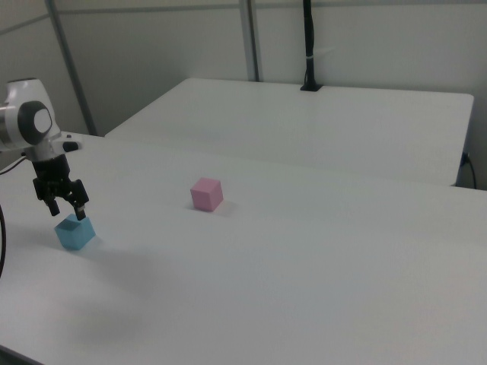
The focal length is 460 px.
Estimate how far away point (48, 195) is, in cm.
113.2
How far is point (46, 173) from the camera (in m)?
1.070
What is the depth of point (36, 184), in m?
1.144
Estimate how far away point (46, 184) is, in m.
1.125
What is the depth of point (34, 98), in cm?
98.9
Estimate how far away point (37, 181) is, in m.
1.139
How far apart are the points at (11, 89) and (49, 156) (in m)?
0.164
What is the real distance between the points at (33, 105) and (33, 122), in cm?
4.6
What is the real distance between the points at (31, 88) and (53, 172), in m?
0.198
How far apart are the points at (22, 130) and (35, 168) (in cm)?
17.1
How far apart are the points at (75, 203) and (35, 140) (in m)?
0.207
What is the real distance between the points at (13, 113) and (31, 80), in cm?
11.0
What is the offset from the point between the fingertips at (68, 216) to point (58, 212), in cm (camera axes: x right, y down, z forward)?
-3.6, -0.8, 2.3
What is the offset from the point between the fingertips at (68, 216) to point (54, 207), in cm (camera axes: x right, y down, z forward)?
-4.1, -2.0, 1.2
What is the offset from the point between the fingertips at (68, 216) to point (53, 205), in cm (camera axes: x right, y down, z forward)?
-4.2, -2.6, 0.9
